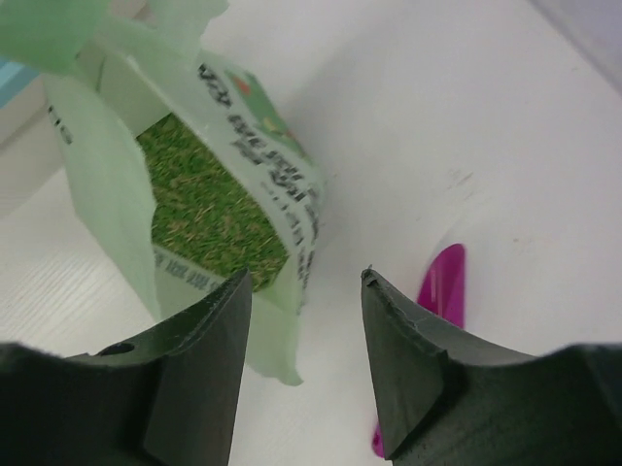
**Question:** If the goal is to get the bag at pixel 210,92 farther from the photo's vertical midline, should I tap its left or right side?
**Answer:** right

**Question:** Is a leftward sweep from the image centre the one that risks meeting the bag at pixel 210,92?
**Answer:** yes

